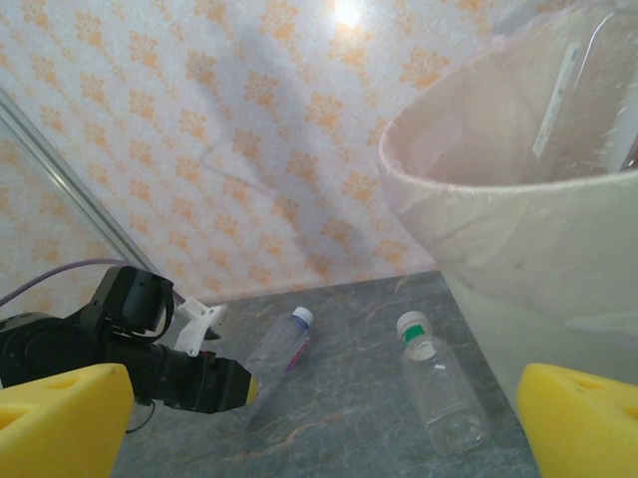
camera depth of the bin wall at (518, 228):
16 cm
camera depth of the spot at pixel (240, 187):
66 cm
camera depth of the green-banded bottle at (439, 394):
38 cm
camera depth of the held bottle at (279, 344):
58 cm
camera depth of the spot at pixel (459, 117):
34 cm
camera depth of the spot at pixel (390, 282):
63 cm
